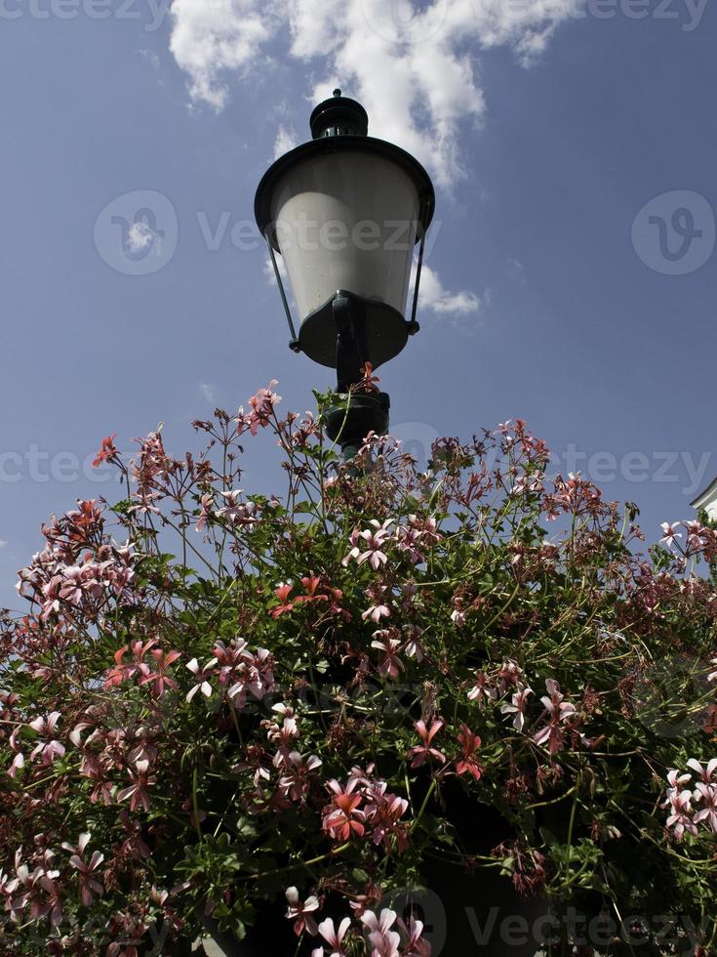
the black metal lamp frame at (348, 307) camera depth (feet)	7.2
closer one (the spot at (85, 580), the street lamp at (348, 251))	spot at (85, 580)
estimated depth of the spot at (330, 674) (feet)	5.3
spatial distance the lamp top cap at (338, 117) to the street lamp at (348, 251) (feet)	1.8
